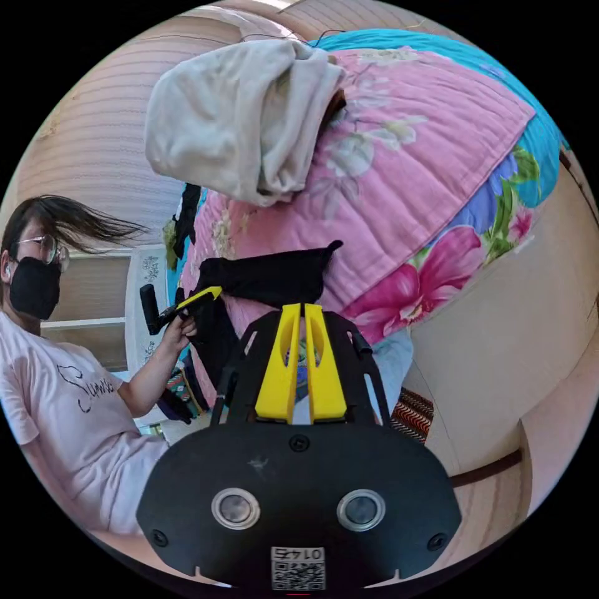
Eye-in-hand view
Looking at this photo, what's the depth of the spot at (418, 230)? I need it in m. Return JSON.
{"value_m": 0.185}
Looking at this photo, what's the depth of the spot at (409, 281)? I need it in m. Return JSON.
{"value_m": 0.218}
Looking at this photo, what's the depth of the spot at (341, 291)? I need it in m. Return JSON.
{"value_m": 0.272}
